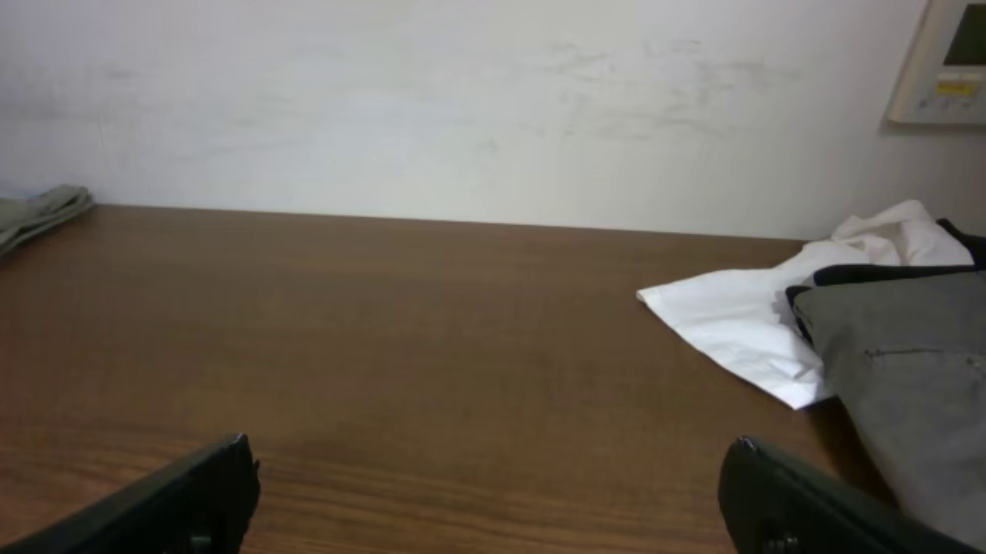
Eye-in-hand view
Q: The grey cloth seen at (x=898, y=330) within 200 mm of the fingers' ends?
A: no
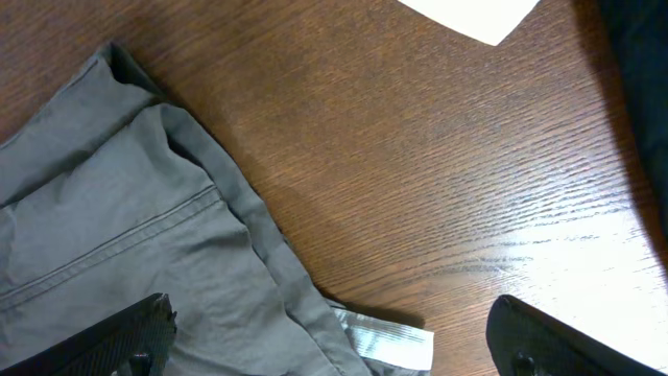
Q: The grey cloth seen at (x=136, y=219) within 230 mm of the fingers' ends?
A: yes
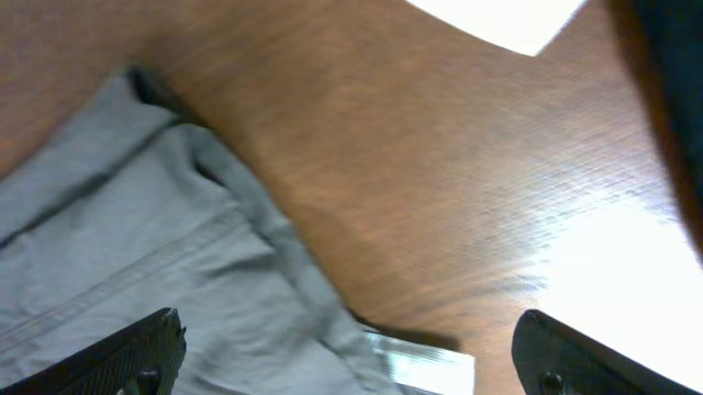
Q: The grey cloth seen at (x=145, y=228) within 80 mm of the fingers' ends?
A: no
